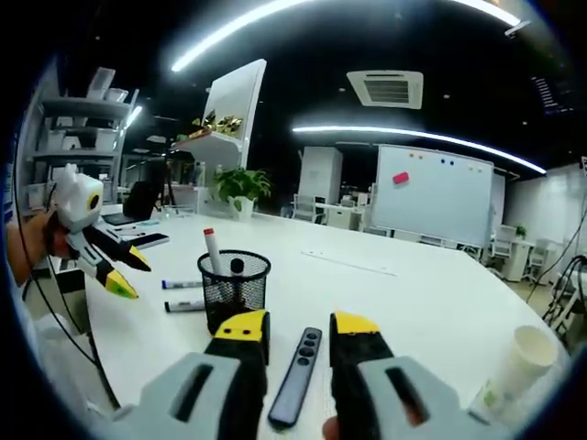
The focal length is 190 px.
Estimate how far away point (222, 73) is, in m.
2.162
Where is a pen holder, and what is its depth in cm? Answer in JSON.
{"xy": [231, 295], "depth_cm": 18.0}
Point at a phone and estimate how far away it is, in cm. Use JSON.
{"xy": [156, 238], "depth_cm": 47.4}
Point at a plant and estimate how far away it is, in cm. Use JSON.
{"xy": [237, 182], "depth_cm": 98.6}
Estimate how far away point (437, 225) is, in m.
1.044
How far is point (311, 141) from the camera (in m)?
5.711
